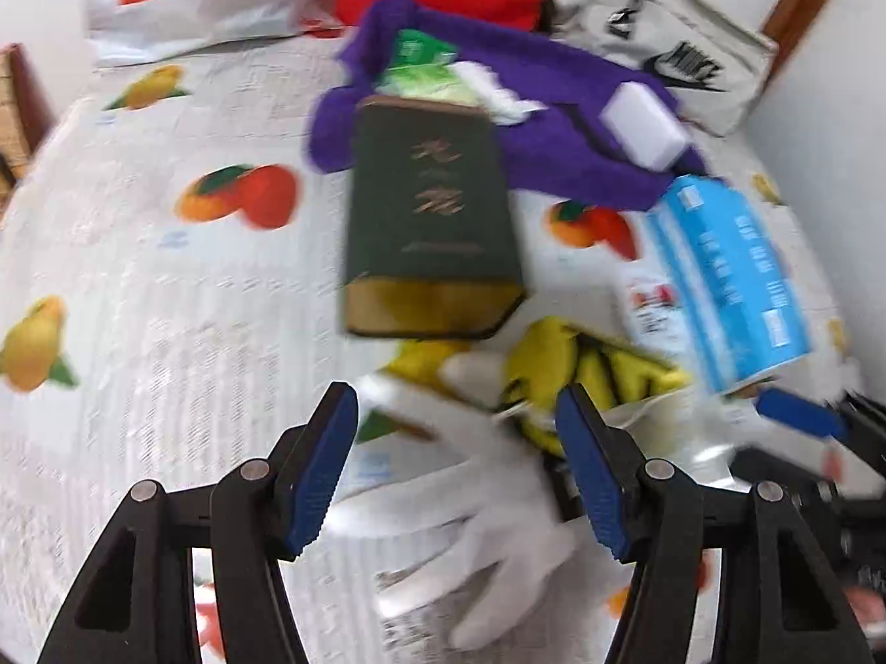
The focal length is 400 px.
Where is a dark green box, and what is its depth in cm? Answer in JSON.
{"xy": [427, 220], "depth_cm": 16.6}
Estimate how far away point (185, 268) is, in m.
0.19
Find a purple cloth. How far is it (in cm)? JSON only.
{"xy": [548, 121], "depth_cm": 33.1}
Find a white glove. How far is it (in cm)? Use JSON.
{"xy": [497, 527], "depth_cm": 15.6}
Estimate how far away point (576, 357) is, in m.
0.19
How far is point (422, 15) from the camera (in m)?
0.33
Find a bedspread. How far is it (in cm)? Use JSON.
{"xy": [135, 252], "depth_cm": 18.3}
